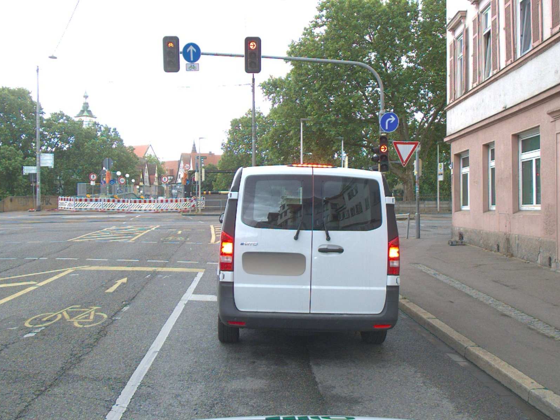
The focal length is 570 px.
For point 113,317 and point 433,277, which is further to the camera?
point 433,277

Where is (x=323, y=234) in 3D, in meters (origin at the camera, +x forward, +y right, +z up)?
(5.45, 0.42, -0.22)

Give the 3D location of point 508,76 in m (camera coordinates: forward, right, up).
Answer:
(14.24, 5.78, 3.22)

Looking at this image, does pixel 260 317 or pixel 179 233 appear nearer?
pixel 260 317

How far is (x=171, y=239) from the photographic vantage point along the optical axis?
62.6ft

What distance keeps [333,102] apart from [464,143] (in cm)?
2869

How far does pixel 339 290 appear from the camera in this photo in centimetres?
547

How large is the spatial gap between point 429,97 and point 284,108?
554 inches

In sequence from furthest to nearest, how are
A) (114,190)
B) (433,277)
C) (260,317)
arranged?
1. (114,190)
2. (433,277)
3. (260,317)

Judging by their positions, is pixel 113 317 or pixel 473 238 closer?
pixel 113 317

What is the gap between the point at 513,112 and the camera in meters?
13.7

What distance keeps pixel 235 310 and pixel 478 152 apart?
13.2 metres

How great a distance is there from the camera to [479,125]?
53.2 feet

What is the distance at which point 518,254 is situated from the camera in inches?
544

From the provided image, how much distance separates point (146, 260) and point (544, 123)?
946 cm

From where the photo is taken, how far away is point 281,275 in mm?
5464

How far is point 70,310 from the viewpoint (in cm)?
768

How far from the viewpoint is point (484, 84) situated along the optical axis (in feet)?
51.5

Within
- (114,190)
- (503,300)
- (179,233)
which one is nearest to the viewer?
(503,300)

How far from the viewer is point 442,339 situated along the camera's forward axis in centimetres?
662

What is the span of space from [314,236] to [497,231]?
1118 cm

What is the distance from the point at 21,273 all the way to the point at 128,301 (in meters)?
3.69

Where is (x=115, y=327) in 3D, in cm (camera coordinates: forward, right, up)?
(685, -199, -136)
